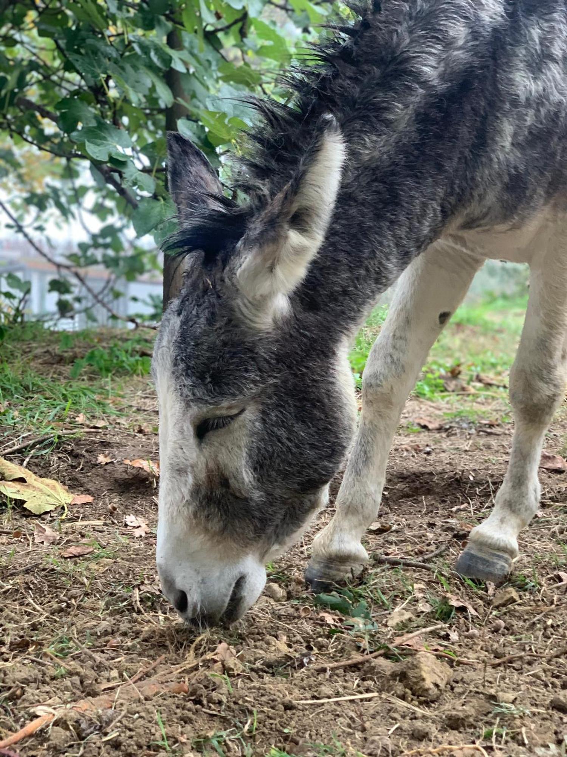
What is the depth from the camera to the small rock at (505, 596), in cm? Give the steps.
Edge pixels: (491, 603), (518, 594)
Physical size parallel to the image plane ≈ 10.5 cm
Size in the image = √((518 - 491)² + (603 - 594)²) = 28 px
Focal length ≈ 680 px
Depth = focal length · physical size / size in the image = 680 · 10.5 / 28 = 255.0 cm
